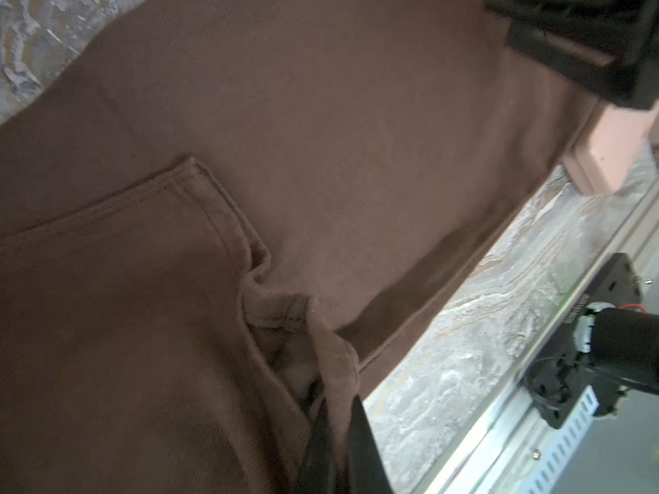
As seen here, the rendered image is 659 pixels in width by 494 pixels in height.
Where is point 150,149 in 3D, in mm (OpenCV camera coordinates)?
(-92, -47, 149)

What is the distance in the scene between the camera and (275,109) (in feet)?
0.553

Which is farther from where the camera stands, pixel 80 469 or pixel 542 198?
pixel 542 198

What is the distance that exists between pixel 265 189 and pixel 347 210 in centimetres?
5.4

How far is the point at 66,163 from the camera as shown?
138 mm

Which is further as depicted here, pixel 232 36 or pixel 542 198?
pixel 542 198

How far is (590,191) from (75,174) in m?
0.420

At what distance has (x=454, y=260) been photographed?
0.214m

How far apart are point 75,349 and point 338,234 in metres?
0.147

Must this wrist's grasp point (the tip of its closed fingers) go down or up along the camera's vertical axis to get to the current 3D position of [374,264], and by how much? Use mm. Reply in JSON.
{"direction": "up", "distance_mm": 41}

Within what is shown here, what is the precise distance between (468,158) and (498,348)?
0.165 meters

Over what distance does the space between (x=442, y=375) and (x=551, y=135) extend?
229mm

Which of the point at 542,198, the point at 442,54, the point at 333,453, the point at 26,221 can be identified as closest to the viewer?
the point at 333,453

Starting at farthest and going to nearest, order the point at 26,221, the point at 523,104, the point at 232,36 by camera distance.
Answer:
1. the point at 523,104
2. the point at 232,36
3. the point at 26,221

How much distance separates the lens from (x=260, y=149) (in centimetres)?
16.6

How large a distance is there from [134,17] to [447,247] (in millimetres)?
231

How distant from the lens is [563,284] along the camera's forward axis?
0.282 meters

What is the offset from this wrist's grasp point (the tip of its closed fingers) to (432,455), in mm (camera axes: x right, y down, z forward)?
(84, 111, 133)

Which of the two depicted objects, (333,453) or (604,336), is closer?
(333,453)

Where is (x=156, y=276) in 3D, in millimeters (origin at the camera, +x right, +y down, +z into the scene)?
(-91, 14, 148)

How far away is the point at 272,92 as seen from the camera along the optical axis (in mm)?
167

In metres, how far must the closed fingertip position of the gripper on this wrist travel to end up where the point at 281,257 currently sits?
0.095

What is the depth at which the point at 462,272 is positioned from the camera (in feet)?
0.730

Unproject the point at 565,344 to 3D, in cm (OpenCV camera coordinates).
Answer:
(24.0, 9.3, 26.9)

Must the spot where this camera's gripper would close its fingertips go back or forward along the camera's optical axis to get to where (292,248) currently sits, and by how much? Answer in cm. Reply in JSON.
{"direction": "forward", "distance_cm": 7.8}

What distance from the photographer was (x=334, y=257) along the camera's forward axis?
181 millimetres

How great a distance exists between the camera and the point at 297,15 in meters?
0.169
